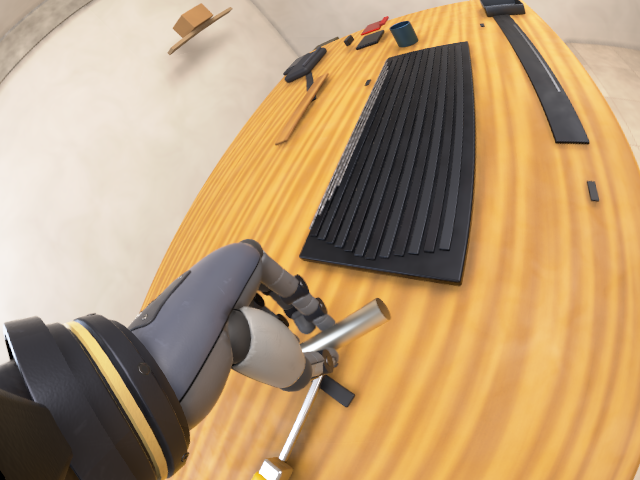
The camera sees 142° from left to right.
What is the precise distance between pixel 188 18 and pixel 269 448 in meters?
2.11

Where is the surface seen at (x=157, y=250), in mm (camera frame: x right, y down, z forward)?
(-1143, 74, 1574)

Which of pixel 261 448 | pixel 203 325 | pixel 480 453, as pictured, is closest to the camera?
pixel 203 325

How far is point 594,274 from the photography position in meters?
0.15

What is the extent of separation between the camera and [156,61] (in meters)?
1.34

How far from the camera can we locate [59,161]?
3.164 ft

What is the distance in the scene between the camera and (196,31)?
1233mm

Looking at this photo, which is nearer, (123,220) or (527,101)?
(527,101)

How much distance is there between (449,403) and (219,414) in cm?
32.3

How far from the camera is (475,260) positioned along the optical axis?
0.23 metres

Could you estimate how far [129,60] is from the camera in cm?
117.5

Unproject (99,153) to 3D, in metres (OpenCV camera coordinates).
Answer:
(-1.425, -0.559, 1.178)

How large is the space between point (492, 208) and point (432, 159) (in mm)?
103

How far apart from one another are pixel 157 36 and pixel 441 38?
204.0 cm

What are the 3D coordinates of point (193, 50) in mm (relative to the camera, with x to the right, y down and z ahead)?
(-1033, -1547, 1537)

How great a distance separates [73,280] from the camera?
1098 millimetres

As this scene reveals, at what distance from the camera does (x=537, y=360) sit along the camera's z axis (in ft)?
0.50

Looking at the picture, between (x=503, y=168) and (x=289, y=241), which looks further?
(x=289, y=241)

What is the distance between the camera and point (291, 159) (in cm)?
55.1

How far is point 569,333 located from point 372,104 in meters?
0.47

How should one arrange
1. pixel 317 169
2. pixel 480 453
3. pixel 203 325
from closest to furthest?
pixel 203 325, pixel 480 453, pixel 317 169

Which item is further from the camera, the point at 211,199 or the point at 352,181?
the point at 211,199

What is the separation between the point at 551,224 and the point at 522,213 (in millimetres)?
37
